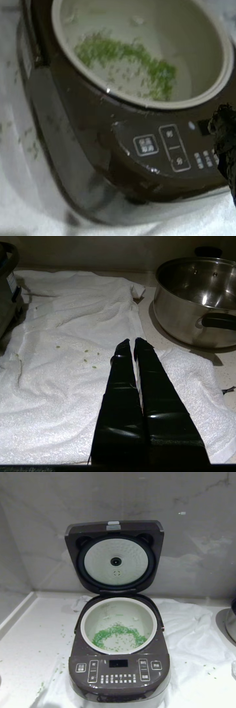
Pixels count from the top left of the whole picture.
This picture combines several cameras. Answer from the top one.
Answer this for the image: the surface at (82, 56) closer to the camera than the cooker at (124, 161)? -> nope
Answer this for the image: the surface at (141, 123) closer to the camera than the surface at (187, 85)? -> yep
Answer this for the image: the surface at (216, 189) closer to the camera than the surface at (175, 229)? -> yep
